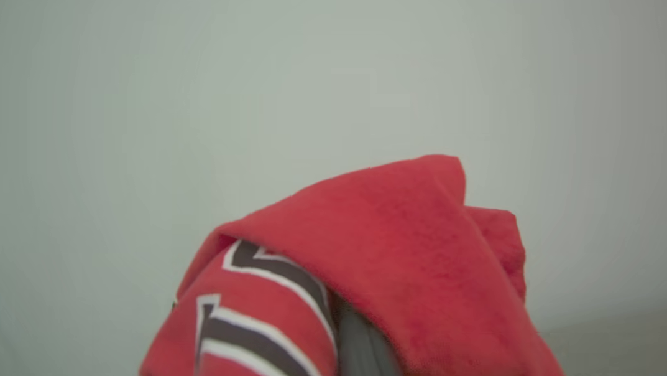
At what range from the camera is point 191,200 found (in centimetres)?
57.1

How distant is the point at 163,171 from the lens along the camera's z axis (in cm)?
57.3

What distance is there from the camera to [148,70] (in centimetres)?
55.7

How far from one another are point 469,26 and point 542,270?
0.410 metres

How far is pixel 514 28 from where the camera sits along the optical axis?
46.4 centimetres

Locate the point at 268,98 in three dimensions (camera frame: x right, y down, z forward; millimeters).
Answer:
(-114, -151, 530)

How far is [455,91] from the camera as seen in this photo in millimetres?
487

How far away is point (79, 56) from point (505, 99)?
2.493ft

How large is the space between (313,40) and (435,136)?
24.8 centimetres

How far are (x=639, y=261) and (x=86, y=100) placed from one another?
40.70 inches

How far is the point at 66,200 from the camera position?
613 millimetres

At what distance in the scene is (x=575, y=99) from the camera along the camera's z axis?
0.463m

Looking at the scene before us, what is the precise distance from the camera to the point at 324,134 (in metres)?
0.523

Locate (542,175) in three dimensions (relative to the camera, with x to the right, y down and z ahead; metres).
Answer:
(0.331, -0.020, 0.482)

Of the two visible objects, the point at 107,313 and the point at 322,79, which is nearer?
the point at 322,79

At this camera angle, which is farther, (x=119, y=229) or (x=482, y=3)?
(x=119, y=229)

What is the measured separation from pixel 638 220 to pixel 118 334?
3.405 ft

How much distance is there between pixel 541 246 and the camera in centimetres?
49.6

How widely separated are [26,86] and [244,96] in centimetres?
47.8

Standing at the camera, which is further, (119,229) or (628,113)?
(119,229)

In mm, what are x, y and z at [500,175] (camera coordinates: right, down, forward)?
(267, -19, 492)
